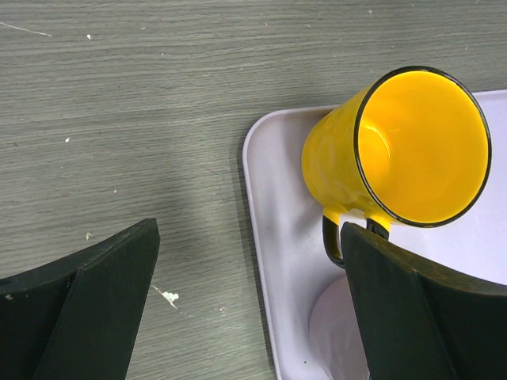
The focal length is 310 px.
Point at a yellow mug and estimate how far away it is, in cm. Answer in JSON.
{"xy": [400, 154], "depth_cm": 23.5}
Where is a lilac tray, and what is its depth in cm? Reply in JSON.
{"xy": [296, 269], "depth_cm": 23.6}
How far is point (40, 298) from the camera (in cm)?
6.6
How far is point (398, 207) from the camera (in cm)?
20.7
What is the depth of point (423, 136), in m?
0.209
